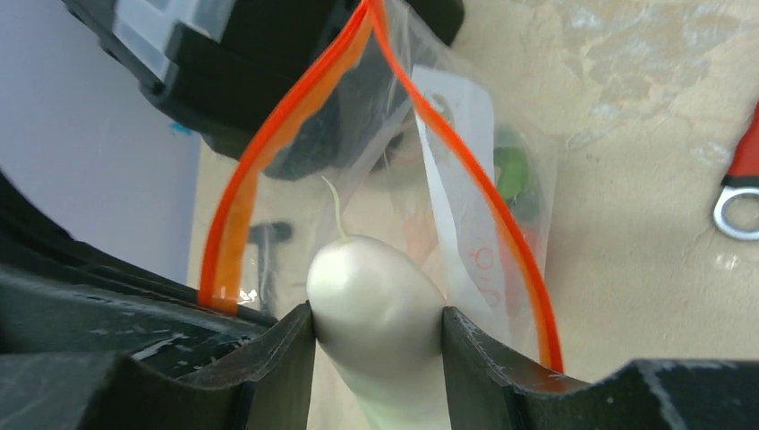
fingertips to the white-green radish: 2.2 centimetres
